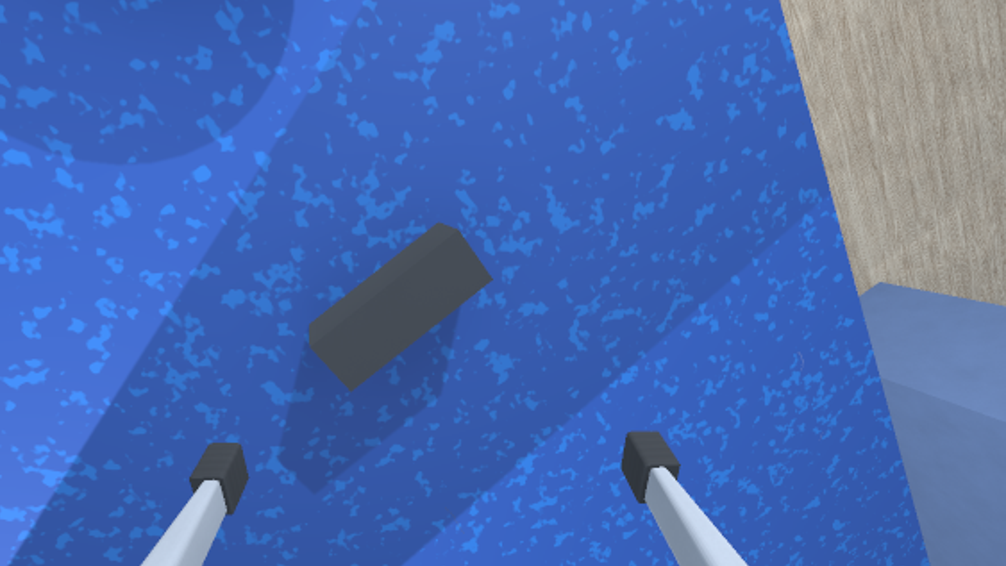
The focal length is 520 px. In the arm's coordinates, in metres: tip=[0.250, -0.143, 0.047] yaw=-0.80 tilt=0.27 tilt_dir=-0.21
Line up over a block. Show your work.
Block: pixel (397, 304)
Going straight down, the gripper lands at: (390, 361)
Offset right in the image ≈ 0.000 m
Offset up in the image ≈ 0.033 m
Image right, in the arm's axes = (cos(yaw), sin(yaw)) = (cos(-0.80), sin(-0.80)) = (0.697, -0.717)
Image up, in the arm's axes = (-sin(yaw), cos(yaw)) = (0.717, 0.697)
Move = offset right × image right + offset up × image up = 0.000 × (0.697, -0.717) + 0.033 × (0.717, 0.697) = (0.024, 0.023) m
Target = tip + move = (0.250, -0.143) + (0.024, 0.023) = (0.274, -0.120) m
Length of the move = √(0.024² + 0.023²) = 0.033 m
Lined up before moving (within 0.02 m)? 0.033 ≥ 0.02, so no
